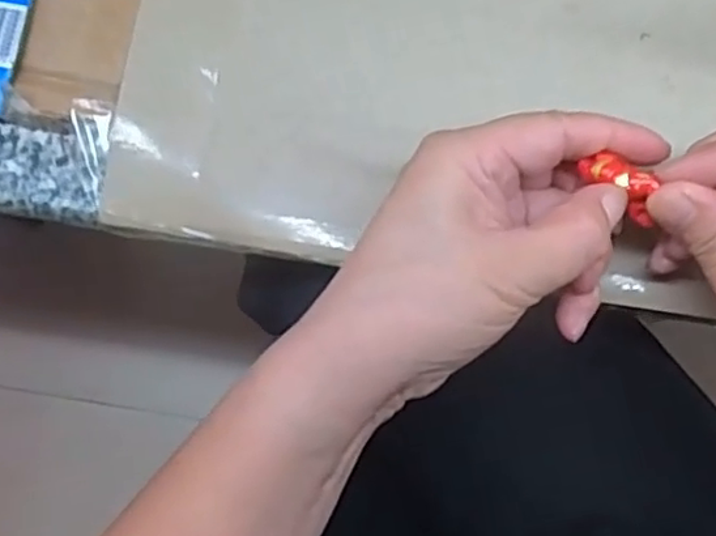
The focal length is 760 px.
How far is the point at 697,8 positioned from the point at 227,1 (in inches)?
7.30

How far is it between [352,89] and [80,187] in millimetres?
114

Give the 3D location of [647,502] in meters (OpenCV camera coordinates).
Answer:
(0.120, 0.096, 0.306)

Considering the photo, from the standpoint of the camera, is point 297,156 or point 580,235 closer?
point 580,235

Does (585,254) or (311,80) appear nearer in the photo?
(585,254)

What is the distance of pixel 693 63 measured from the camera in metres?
0.276

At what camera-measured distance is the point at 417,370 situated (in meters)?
0.238

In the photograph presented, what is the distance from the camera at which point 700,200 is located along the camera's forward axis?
0.226 metres

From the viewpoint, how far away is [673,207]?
22.9 centimetres

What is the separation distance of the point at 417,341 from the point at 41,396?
3.387 ft

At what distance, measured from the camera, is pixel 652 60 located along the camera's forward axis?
280mm

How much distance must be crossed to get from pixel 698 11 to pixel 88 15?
0.242 meters

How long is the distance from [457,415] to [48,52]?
219mm

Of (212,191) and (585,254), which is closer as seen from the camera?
(585,254)

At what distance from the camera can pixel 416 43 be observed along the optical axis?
29.7 cm

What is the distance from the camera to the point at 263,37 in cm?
30.5

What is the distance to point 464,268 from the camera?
0.739ft

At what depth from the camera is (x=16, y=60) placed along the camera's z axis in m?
0.313

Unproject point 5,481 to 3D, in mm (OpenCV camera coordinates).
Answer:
(-488, 298, 1154)

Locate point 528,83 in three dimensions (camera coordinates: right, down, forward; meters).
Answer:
(0.068, -0.073, 0.289)

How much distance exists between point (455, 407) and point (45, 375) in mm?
951
